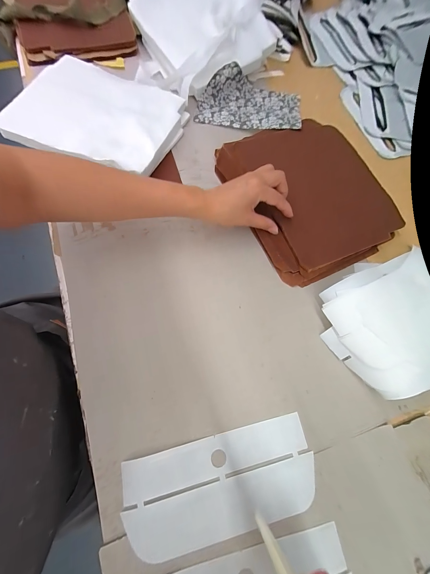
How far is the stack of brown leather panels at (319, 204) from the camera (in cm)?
38.9
